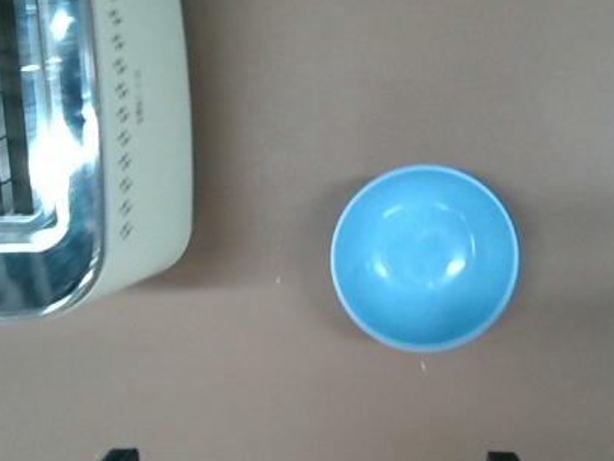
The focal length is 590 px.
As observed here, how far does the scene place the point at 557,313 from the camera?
45.9 centimetres

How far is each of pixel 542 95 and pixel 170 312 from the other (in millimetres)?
347

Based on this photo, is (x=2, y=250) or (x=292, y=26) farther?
(x=292, y=26)

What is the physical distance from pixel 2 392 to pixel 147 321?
0.149 metres

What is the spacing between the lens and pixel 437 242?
45.1 cm

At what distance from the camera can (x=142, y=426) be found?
1.669 feet

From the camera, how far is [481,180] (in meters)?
0.460

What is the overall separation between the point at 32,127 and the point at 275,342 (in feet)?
0.817

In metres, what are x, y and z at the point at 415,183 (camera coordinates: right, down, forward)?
(0.081, -0.035, 0.436)

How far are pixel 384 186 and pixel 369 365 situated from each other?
0.500 feet

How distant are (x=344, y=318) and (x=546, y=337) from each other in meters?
0.167

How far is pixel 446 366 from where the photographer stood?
1.557 ft

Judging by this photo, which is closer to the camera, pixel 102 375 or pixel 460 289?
pixel 460 289

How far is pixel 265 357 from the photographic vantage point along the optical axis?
1.612ft

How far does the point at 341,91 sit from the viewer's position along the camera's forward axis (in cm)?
46.6

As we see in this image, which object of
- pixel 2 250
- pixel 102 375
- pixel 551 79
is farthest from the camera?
pixel 102 375

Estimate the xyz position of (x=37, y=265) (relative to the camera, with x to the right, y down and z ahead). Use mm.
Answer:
(-145, 19, 325)

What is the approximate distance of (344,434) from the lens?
0.489m

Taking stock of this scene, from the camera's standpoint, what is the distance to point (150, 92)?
37.7 centimetres

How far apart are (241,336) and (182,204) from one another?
0.127 metres

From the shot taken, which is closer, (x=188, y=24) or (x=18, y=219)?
(x=18, y=219)

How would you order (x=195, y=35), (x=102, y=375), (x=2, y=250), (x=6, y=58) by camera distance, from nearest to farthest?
1. (x=2, y=250)
2. (x=6, y=58)
3. (x=195, y=35)
4. (x=102, y=375)

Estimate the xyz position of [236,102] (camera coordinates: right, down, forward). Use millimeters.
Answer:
(-55, -101, 476)
